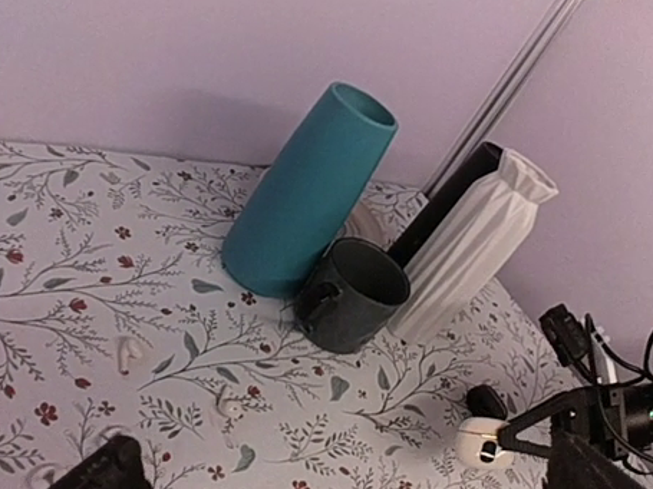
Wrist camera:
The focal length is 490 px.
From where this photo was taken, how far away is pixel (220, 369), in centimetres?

about 40.5 cm

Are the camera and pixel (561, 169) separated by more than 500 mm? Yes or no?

yes

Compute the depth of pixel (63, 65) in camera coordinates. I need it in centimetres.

about 44.2 cm

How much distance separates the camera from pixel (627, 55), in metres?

about 0.665 m

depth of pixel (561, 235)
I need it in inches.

about 30.5 in

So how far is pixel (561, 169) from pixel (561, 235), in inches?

about 4.5 in

